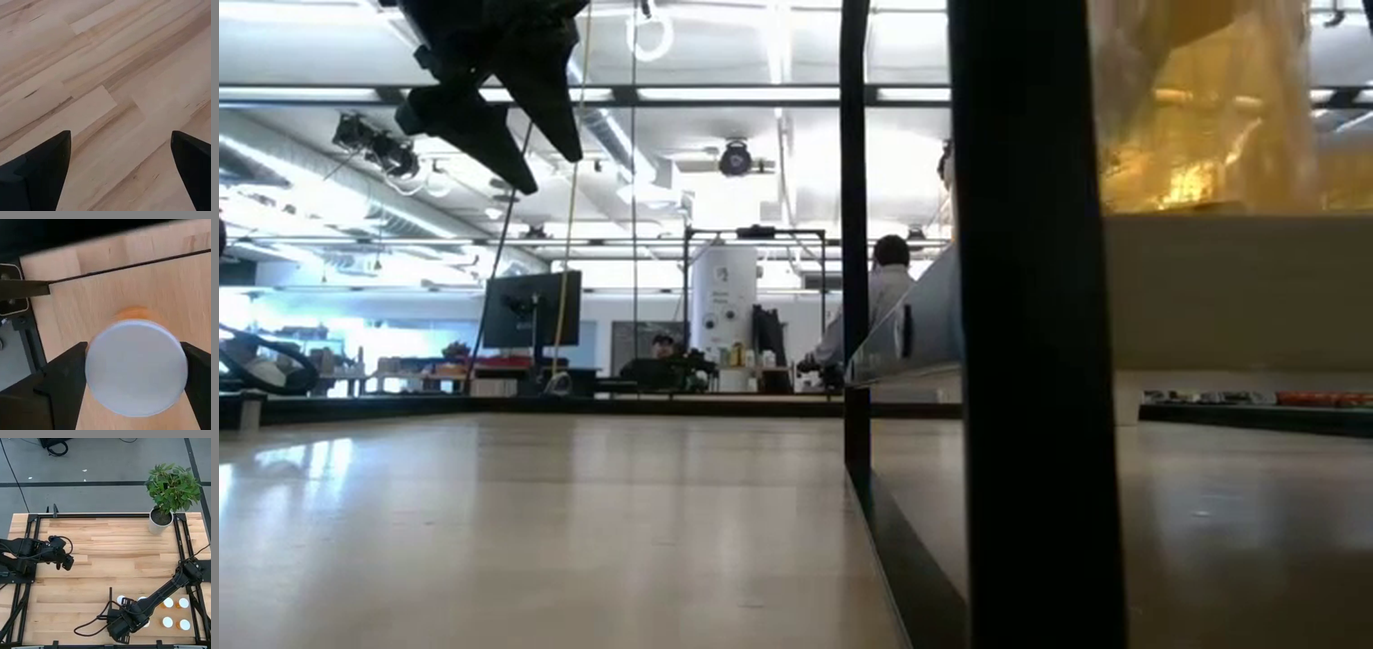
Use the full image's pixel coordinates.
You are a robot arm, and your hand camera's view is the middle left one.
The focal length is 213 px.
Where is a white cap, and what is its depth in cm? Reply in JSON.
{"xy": [135, 366], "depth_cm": 9.0}
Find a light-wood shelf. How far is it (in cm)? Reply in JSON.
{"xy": [202, 286], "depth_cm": 14.4}
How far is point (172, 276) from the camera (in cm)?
14.6
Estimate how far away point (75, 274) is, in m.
0.20
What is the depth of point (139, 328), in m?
0.09
